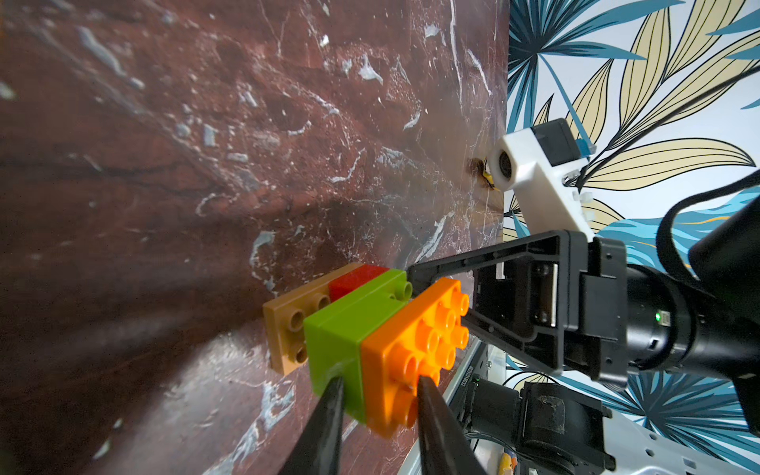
Sideways distance, fingertips to the lime green brick?
Left: 0.015 m
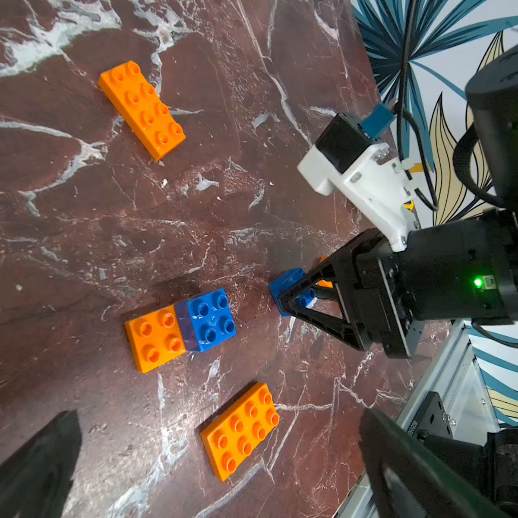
Sideways distance, fingertips to the orange brick at <131, 94>?
[a] right: 0.062 m [b] left: 0.062 m
[b] left: 0.062 m
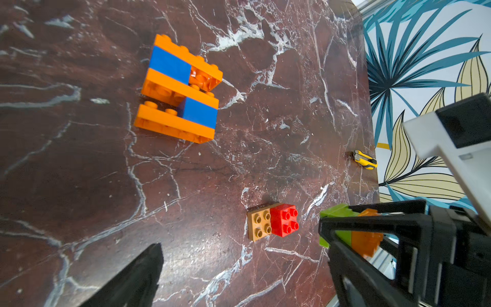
Sideways distance, fingertips to the lime green brick at <340, 211>?
[a] left: 0.103 m [b] right: 0.103 m
[b] right: 0.103 m
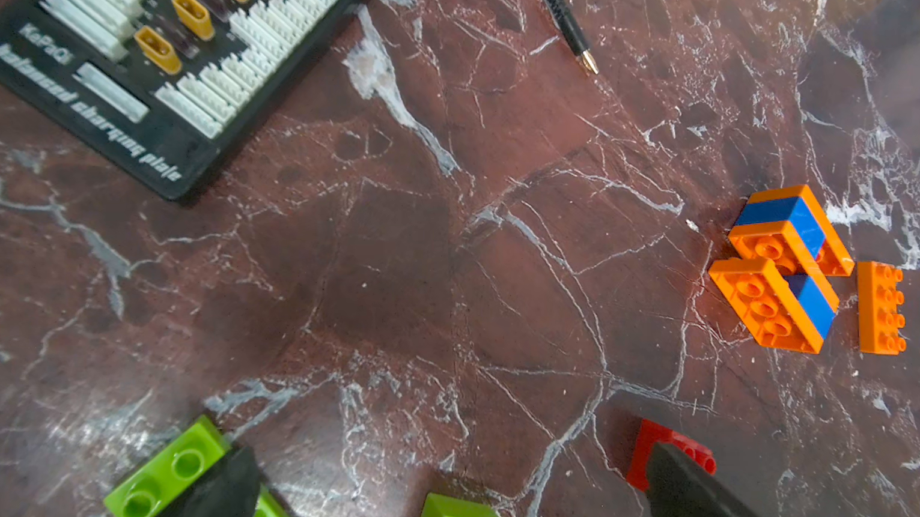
Sideways distance, fingertips to the black charging board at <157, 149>?
[a] left: 0.093 m [b] right: 0.093 m
[a] left: 0.093 m
